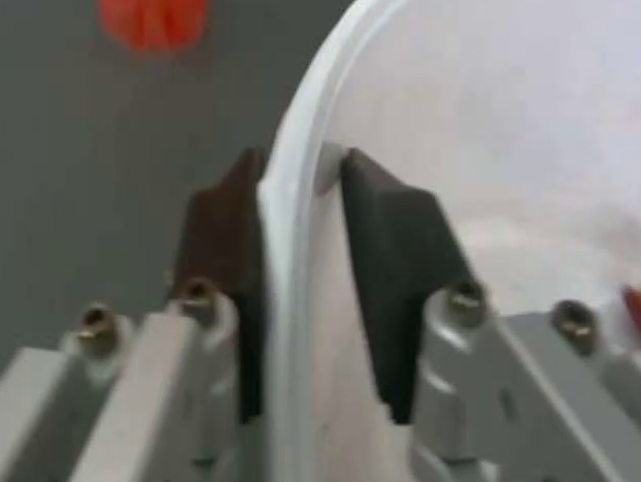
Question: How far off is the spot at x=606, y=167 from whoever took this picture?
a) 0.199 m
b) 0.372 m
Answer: a

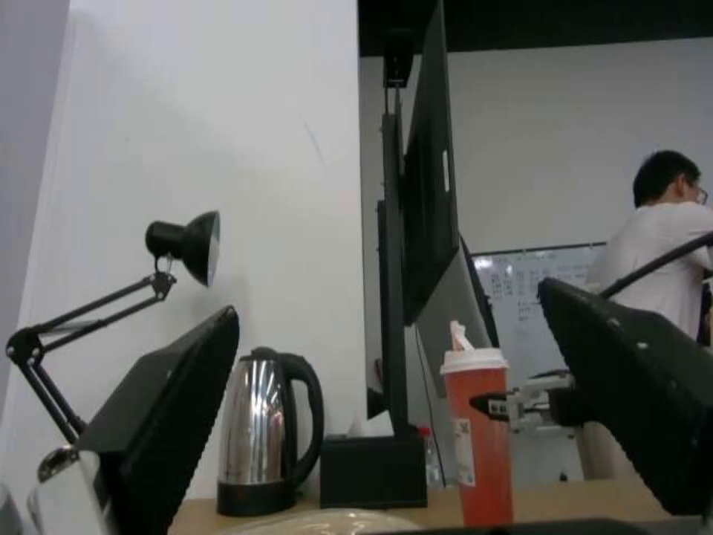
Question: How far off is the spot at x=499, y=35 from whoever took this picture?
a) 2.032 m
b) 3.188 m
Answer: b

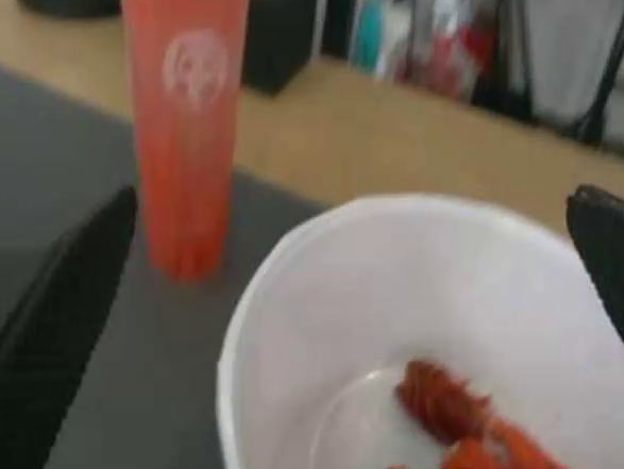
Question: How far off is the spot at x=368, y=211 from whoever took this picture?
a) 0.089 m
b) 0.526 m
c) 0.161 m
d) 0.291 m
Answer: d

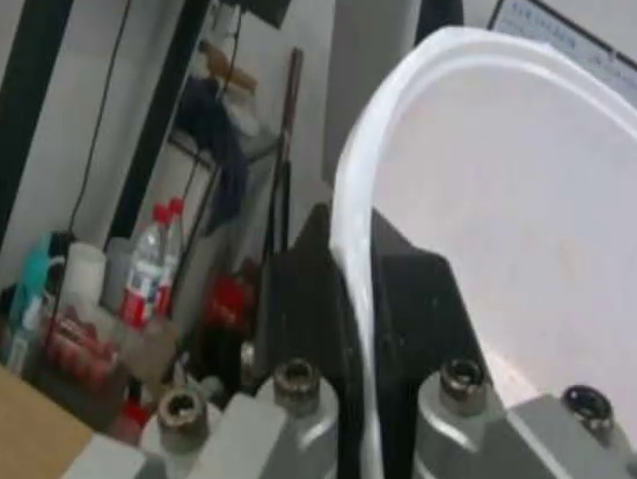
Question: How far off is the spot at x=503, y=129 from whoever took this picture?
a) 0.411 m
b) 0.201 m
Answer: b

